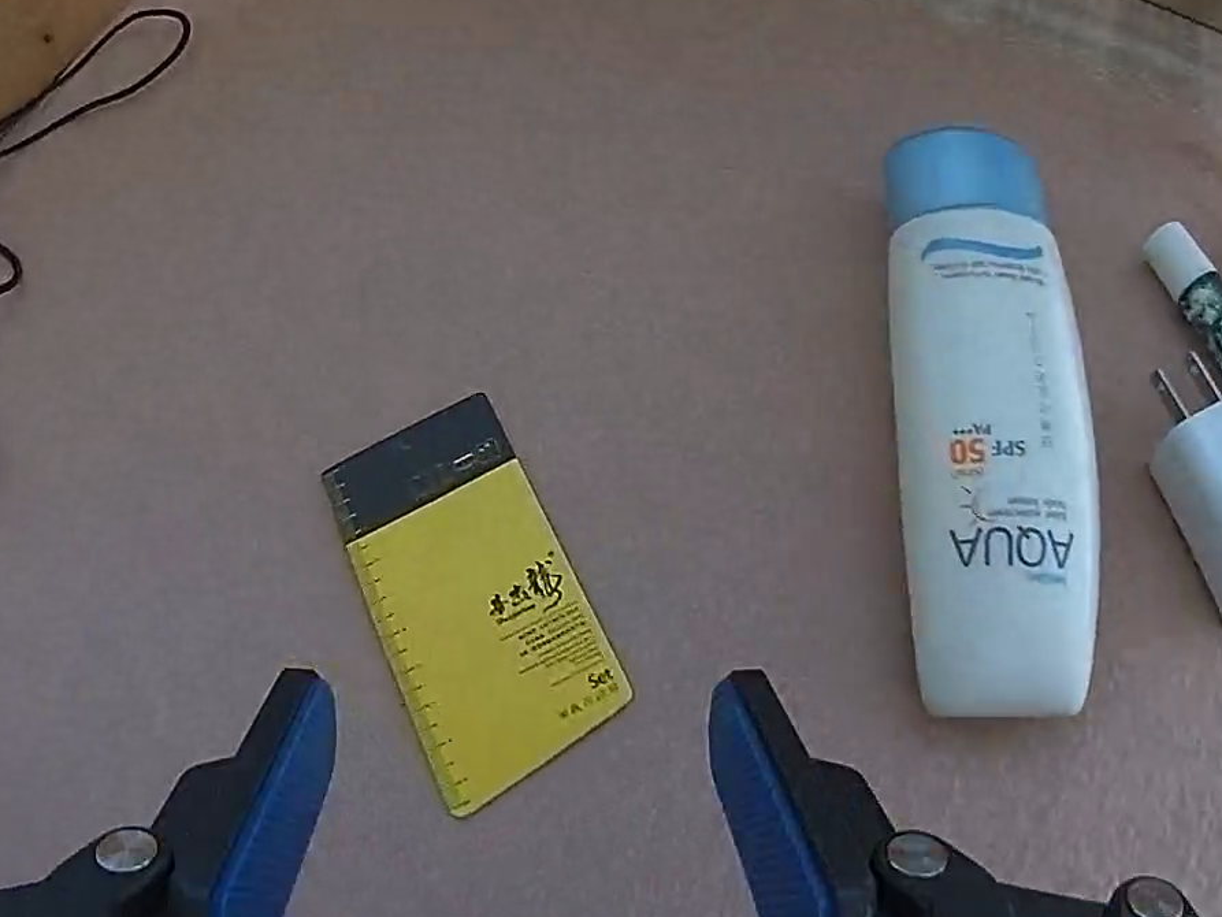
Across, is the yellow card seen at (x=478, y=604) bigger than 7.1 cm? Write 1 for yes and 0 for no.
0

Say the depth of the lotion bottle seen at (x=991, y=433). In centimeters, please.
It's roughly 15.4 cm from the lens.

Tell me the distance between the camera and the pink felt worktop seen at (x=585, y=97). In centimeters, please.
It's roughly 26.3 cm from the lens.

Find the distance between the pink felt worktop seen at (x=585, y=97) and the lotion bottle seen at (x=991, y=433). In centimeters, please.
I get 17.6 cm.

